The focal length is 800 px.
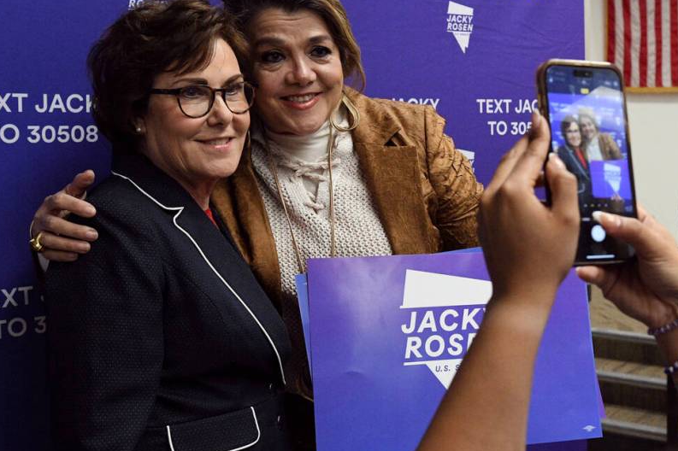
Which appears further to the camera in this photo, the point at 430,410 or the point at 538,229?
the point at 430,410

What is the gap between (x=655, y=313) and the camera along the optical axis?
1.00 m

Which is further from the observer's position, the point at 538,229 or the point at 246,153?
the point at 246,153

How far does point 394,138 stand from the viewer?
1909 mm

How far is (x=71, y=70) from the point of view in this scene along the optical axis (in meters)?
1.94

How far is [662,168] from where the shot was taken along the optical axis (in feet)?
22.1

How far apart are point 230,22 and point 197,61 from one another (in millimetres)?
138

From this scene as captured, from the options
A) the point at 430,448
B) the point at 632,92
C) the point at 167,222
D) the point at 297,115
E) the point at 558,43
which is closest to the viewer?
the point at 430,448

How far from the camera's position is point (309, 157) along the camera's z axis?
186 cm

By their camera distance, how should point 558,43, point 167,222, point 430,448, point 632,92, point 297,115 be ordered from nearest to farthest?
point 430,448
point 167,222
point 297,115
point 558,43
point 632,92

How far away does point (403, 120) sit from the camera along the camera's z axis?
6.46 feet

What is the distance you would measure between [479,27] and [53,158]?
1438 mm

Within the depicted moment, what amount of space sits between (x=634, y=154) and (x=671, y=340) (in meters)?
6.15

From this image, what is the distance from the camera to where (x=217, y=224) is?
1.75 meters

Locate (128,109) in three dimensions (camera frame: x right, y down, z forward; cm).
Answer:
(-42, -23, 160)

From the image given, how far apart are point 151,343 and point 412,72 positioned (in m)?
1.44

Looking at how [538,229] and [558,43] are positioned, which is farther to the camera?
[558,43]

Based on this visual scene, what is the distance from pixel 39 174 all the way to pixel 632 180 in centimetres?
137

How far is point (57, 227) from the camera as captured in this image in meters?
1.45

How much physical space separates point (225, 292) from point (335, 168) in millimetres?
485

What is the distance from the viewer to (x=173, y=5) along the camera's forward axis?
5.18 feet

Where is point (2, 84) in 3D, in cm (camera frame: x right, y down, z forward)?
(-76, -32, 184)

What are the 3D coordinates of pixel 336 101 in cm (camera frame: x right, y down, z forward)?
(-1, -29, 187)
